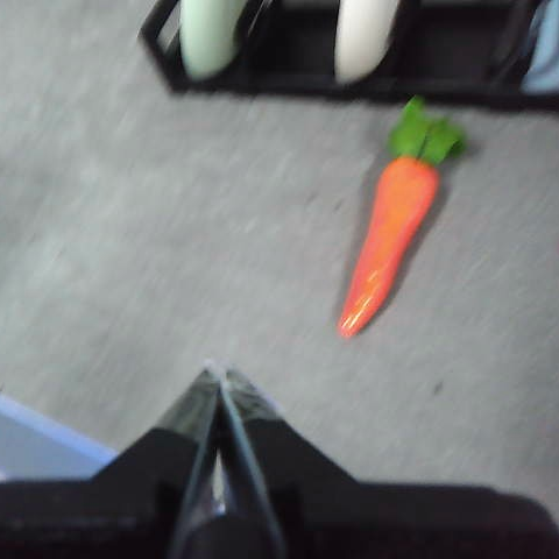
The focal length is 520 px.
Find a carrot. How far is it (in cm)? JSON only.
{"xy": [422, 142], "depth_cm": 38.3}
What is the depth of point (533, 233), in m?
0.367
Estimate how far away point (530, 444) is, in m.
0.311
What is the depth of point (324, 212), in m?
0.429
